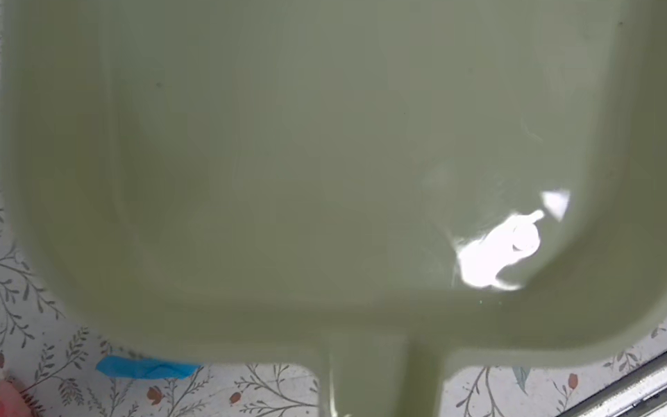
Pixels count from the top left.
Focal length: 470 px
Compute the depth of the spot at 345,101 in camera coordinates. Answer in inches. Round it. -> I'd say 4 in.
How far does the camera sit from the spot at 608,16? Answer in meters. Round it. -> Roughly 0.10 m.
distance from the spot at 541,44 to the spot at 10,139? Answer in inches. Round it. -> Just about 4 in.
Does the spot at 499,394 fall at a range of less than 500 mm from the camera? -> Yes.
